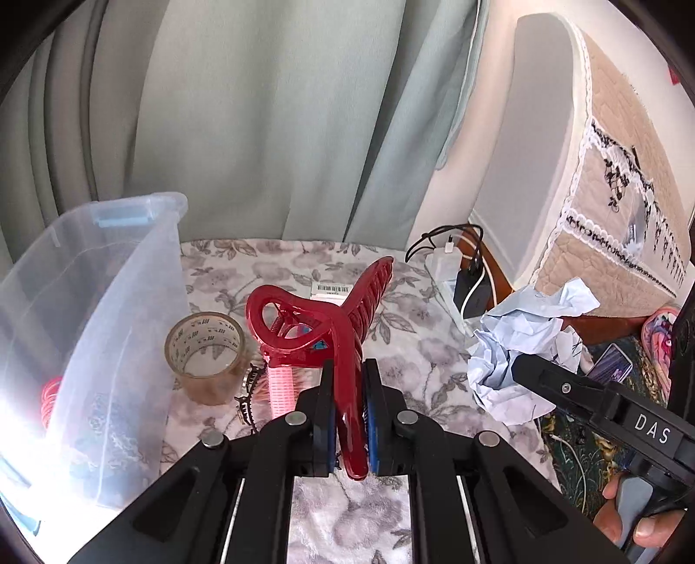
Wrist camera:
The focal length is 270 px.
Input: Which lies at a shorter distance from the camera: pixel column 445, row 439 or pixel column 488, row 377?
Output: It's pixel column 445, row 439.
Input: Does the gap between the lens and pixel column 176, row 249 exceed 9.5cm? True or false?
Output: True
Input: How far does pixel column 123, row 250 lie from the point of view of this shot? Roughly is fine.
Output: Pixel column 123, row 250 sits about 23cm away.
